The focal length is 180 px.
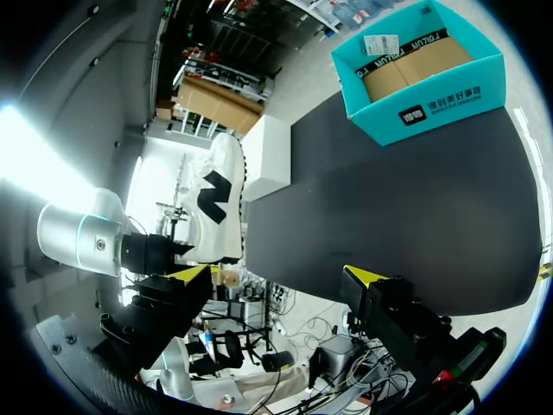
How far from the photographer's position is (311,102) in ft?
6.690

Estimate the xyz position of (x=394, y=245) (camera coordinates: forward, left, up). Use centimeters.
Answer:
(34.9, -26.6, -9.6)

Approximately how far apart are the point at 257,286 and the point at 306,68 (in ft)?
10.571

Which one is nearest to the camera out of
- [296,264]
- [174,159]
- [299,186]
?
[296,264]

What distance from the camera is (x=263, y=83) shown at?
3.113 meters

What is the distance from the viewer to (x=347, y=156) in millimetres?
510

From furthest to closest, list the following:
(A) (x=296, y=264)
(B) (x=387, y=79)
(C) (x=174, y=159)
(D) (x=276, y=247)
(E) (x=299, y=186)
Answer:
(C) (x=174, y=159) → (D) (x=276, y=247) → (E) (x=299, y=186) → (A) (x=296, y=264) → (B) (x=387, y=79)

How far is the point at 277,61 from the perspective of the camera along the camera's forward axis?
322.3 centimetres

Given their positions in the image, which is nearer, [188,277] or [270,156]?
[188,277]

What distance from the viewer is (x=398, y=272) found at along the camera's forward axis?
32.4 cm

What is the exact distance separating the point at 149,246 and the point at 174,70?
537.7cm

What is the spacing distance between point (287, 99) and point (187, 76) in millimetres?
1939

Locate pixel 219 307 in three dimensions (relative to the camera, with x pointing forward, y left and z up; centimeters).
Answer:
(198.6, 75.1, -132.0)

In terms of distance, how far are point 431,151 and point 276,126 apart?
62.2 centimetres

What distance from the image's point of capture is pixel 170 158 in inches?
169.65

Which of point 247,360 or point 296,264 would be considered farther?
point 247,360

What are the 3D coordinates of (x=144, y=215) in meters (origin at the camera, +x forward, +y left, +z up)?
(3.693, 3.325, -0.294)

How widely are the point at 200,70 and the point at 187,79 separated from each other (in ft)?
0.985

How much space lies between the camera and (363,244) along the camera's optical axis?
423mm

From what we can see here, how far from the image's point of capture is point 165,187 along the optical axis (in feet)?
13.457

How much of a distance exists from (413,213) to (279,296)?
6.087 ft

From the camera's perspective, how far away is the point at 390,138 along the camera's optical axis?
0.364 m

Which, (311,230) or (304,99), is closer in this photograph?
(311,230)
